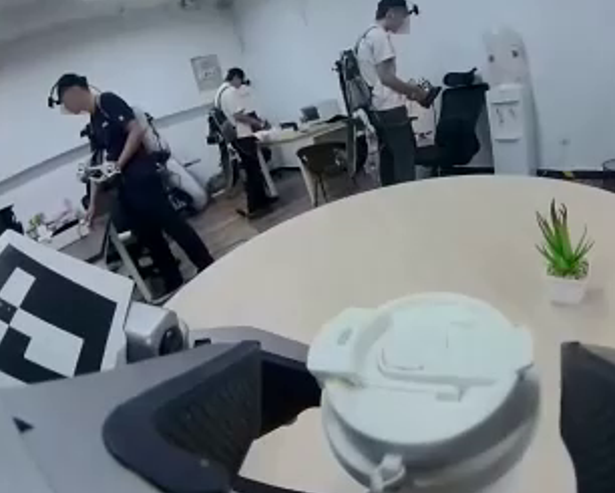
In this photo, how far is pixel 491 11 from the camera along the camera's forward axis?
1615 mm

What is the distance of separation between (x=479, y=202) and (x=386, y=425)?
2.014 ft

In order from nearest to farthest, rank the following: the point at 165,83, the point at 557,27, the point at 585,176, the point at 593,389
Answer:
the point at 593,389
the point at 557,27
the point at 585,176
the point at 165,83

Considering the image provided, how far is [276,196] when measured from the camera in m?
3.795

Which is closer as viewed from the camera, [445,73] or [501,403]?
[501,403]

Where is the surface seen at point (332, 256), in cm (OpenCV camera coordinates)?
(4.8, 2.0, 60.3)

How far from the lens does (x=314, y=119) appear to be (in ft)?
11.762

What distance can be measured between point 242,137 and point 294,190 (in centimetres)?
93.2

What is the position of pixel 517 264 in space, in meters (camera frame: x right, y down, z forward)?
(0.299, 0.035, 0.375)

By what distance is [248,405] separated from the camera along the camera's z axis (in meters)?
0.086

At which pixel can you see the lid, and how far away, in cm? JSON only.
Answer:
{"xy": [423, 363], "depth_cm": 10.2}

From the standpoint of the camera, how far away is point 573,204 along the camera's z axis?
428mm

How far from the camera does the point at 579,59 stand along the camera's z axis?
4.289 feet

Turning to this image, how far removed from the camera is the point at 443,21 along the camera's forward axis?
1.951 m

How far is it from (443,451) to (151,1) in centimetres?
553.3

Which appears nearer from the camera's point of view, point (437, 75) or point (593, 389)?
point (593, 389)

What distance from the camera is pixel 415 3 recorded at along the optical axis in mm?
2053

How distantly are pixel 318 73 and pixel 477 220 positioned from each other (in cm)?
352.8
